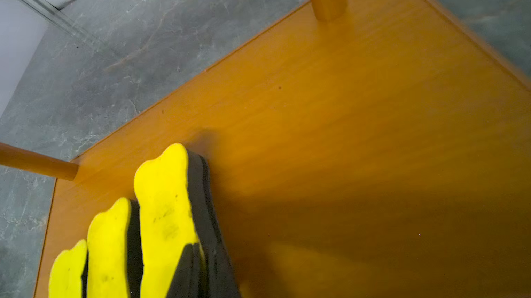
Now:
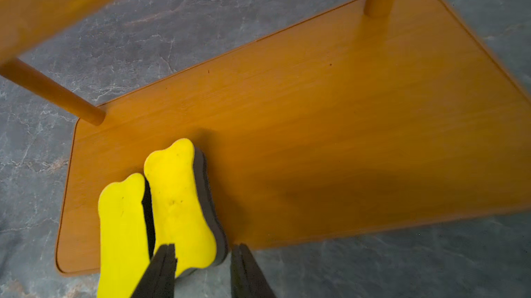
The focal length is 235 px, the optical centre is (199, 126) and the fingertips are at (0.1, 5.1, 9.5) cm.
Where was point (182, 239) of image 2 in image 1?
out of view
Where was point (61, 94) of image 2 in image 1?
[25, 158]
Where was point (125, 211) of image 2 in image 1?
[68, 287]
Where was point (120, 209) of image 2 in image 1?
[65, 284]
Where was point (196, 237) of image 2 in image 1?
out of view
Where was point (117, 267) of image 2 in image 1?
out of view
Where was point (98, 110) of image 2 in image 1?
[70, 164]
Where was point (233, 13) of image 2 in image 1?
[191, 41]
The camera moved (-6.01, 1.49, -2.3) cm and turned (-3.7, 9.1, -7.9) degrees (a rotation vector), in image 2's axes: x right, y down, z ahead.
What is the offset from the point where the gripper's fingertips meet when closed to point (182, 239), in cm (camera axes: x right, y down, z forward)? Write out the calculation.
Same point in image 1: out of view, so can't triangulate
Depth by eye ≈ 12.5 cm
Right of the camera ≈ -0.9 cm
Down from the camera ≈ 5.6 cm
Offset = (right, down, depth) - fingertips = (-0.9, 5.6, 12.5) - (0.1, 5.1, 9.5) = (-1.0, 0.5, 3.0) cm
Is that point where the fingertips would close? no
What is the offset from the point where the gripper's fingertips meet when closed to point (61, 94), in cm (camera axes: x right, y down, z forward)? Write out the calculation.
Same point in image 1: (25, 158)
Lens distortion: small
With the camera's turn undone = (25, 158) rotated by (3.7, -9.1, 7.9) degrees = (-42, 116)
Disparity in x = -42 - 61 = -103 px
Pixels from centre = -42 - 199 = -241 px
Depth = (focal length * move right - pixels from centre * move ahead) / disparity = (235 * (-6.01) - (-241) * (-2.3)) / (-103) = (-1412.35 - 554.3) / (-103) = -1966.65 / (-103) = 19.1 cm
Right of the camera = (x - centre x) * depth / focal length = (61 - 199) * 19.1 / 235 = -11.2 cm
Down from the camera = (y - centre y) * depth / focal length = (94 - 126) * 19.1 / 235 = -2.6 cm
Offset = (right, down, depth) - fingertips = (-11.2, -2.6, 19.1) - (0.1, 5.1, 9.5) = (-11.3, -7.7, 9.6) cm
Is that point where the fingertips would close? no
